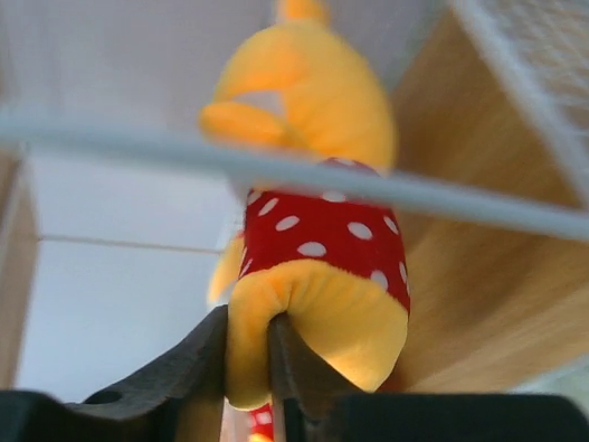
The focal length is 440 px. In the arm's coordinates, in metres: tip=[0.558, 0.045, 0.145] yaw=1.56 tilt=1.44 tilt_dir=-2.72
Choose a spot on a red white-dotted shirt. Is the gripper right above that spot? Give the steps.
Red white-dotted shirt: at (341, 232)
Where the gripper would land: (522, 328)
Error right in the image ~ 0.016 m (measured in the arm's xy plane; from this camera angle, the point appears left of the landing spot)
Error up in the image ~ 0.029 m
Image right, in the arm's axes = (cos(yaw), sin(yaw)) = (cos(1.56), sin(1.56)) = (0.011, 1.000)
Image up, in the arm's axes = (-sin(yaw), cos(yaw)) = (-1.000, 0.011)
Move = error right * image right + error up * image up = 0.016 * (0.011, 1.000) + 0.029 * (-1.000, 0.011) = (-0.029, 0.016) m
Goal = tip + move = (0.558, 0.045) + (-0.029, 0.016) = (0.529, 0.061) m
Distance to move = sqrt((-0.029)**2 + 0.016**2) = 0.033 m
Lined up (within 0.02 m)? 0.033 >= 0.02, so no
